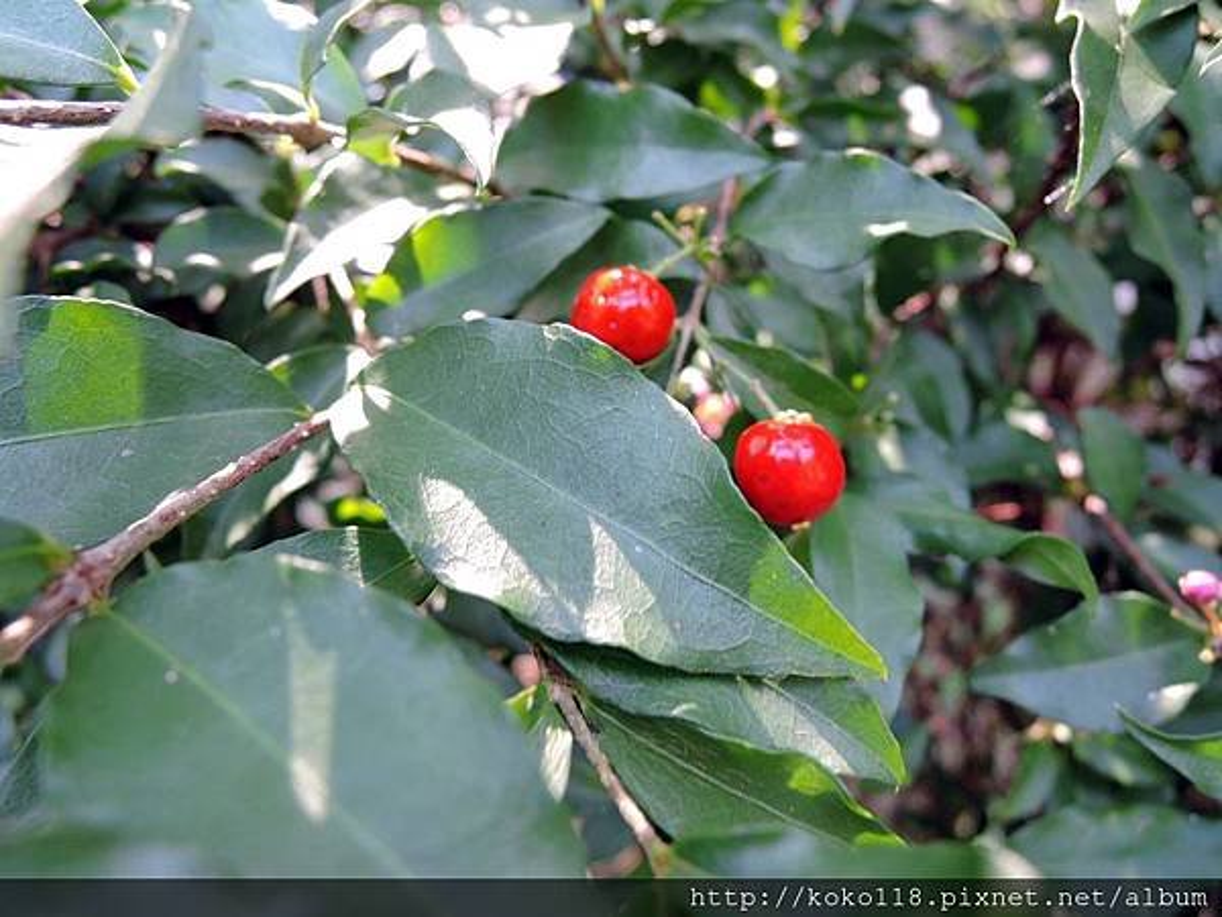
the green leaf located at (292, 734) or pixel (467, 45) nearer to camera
The green leaf located at (292, 734).
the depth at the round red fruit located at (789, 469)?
~16.8 centimeters.
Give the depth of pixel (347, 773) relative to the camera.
~12.0 centimeters.
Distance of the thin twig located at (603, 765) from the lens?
~14.5 centimeters.
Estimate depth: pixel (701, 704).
~14.6 centimeters.
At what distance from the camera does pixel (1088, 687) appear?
~19.9 centimeters.
